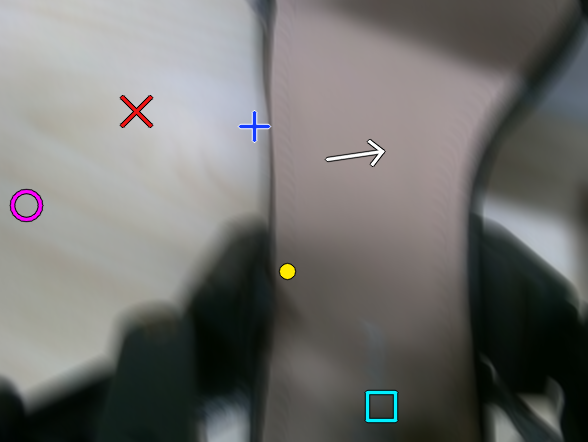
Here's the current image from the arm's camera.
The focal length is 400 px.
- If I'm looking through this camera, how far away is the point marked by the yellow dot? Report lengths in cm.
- Around 8.4cm.
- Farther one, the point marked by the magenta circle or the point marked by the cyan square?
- That's the point marked by the magenta circle.
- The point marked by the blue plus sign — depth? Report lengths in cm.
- 17.6cm, roughly.
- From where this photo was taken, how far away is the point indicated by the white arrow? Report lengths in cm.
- Around 8.3cm.
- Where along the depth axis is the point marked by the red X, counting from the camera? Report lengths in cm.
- The camera is 18.9cm from the point marked by the red X.
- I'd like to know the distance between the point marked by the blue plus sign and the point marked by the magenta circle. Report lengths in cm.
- Best guess: 11.7cm.
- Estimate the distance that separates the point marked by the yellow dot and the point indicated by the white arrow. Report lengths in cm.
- Close to 3.2cm.
